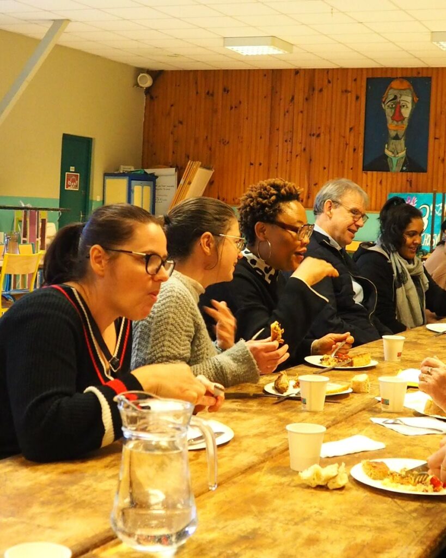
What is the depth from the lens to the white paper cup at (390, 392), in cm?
229.9
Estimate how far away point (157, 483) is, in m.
1.198
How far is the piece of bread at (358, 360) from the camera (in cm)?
299.2
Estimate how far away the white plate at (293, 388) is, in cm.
246.9
